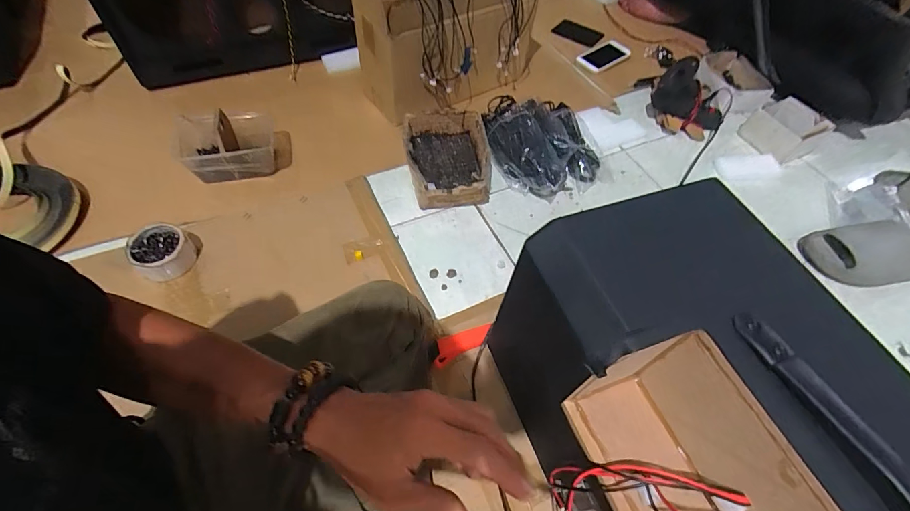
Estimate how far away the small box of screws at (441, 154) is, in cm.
86.8
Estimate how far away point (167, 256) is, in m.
0.671
